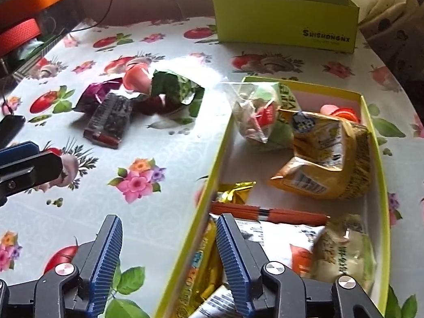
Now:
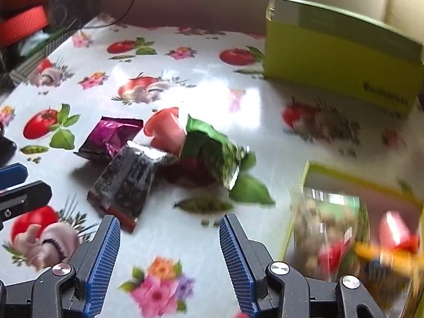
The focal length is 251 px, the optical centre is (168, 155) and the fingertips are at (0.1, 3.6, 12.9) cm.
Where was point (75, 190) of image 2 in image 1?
[74, 133]
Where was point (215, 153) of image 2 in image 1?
[173, 84]
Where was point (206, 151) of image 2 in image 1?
[167, 84]
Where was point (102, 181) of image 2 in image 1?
[94, 119]
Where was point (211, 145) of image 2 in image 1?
[170, 79]
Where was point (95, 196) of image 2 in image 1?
[89, 131]
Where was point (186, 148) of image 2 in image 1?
[154, 88]
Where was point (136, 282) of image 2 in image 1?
[122, 178]
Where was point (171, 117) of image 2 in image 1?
[141, 70]
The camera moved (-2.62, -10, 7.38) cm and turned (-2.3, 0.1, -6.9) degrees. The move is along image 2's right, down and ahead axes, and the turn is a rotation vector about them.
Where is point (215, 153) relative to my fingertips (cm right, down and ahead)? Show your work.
Match in image 1: (173, 84)
Lens distortion: small
With the camera's turn undone = (173, 84) rotated by (2.3, -0.1, 6.9) degrees = (182, 74)
Shift in y = 74 - 153 = -79 px
Pixels from centre = 74 - 155 = -81 px
Depth = (focal length · move down - pixels from centre · move ahead) / shift = (251 · (-10) - (-81) · 7.38) / (-79) = (-2510 - (-597.78)) / (-79) = -1912.22 / (-79) = 24.2 cm
Right of the camera = (x - centre x) · depth / focal length = (215 - 168) · 24.2 / 251 = 4.5 cm
Down from the camera = (y - centre y) · depth / focal length = (153 - 155) · 24.2 / 251 = -0.2 cm
From the fingertips = (right, down, depth) - fingertips = (4.5, -0.2, 24.2) - (0.1, 3.6, 12.9) = (4.4, -3.8, 11.3) cm
Between the fingers? no
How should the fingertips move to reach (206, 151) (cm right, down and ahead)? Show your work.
Match in image 1: (167, 84)
Lens distortion: small
With the camera's turn undone = (167, 84) rotated by (2.3, -0.1, 6.9) degrees = (176, 73)
Shift in y = 73 - 151 = -78 px
Pixels from centre = 73 - 155 = -82 px
Depth = (focal length · move down - pixels from centre · move ahead) / shift = (251 · (-10) - (-82) · 7.38) / (-78) = (-2510 - (-605.16)) / (-78) = -1904.84 / (-78) = 24.4 cm
Right of the camera ≈ 3.8 cm
Down from the camera ≈ -0.5 cm
From the fingertips = (right, down, depth) - fingertips = (3.8, -0.5, 24.4) - (0.1, 3.6, 12.9) = (3.7, -4.1, 11.5) cm
Between the fingers? no
